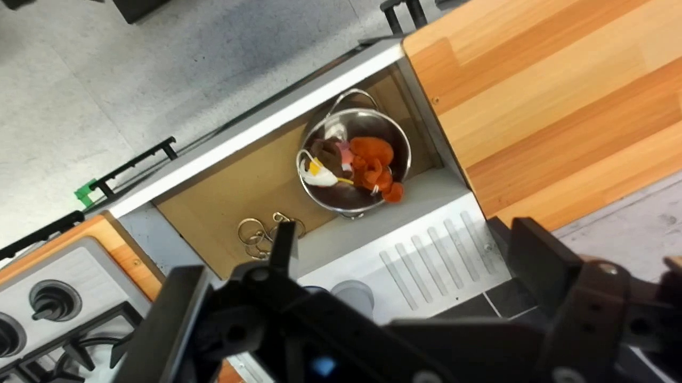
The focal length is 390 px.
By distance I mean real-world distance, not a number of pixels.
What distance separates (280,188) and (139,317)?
19.9cm

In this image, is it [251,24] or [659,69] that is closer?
[659,69]

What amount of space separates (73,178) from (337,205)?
31.81 inches

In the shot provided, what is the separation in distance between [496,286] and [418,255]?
0.094 meters

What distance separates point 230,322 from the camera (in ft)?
0.331

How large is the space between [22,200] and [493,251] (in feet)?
3.514

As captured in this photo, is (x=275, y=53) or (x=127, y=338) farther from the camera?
(x=275, y=53)

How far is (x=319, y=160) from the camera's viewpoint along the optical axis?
424mm

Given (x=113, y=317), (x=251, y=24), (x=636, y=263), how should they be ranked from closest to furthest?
(x=636, y=263), (x=113, y=317), (x=251, y=24)

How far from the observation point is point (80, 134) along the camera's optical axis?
2.931 feet

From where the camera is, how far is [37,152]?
903 mm

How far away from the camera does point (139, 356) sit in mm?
81

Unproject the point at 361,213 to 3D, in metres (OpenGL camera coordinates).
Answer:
(0.025, -0.025, -0.453)

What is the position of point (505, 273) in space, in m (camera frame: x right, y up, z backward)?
(0.176, -0.087, -0.416)

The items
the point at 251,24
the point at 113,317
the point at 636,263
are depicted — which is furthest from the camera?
the point at 251,24

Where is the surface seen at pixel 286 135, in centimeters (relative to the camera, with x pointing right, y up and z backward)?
(-6.0, 6.4, -44.0)

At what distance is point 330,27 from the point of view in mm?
836

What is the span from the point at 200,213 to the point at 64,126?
649 millimetres

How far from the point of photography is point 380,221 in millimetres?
427

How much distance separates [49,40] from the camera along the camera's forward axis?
823 millimetres

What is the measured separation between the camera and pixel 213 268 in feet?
1.612

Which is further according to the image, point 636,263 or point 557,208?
point 557,208

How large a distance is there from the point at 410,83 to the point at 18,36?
2.898ft
